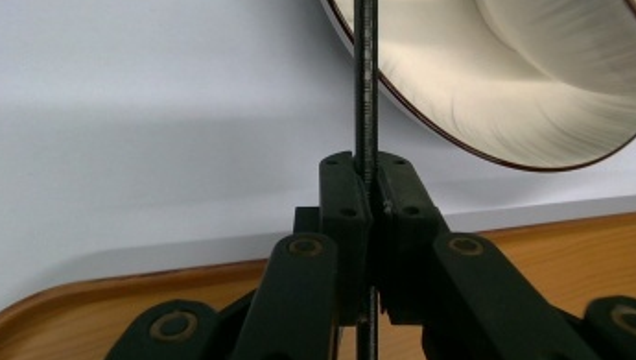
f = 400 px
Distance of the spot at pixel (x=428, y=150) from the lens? Close to 15.2 cm.
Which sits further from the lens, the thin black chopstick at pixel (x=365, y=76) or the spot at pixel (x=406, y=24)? The spot at pixel (x=406, y=24) is further.
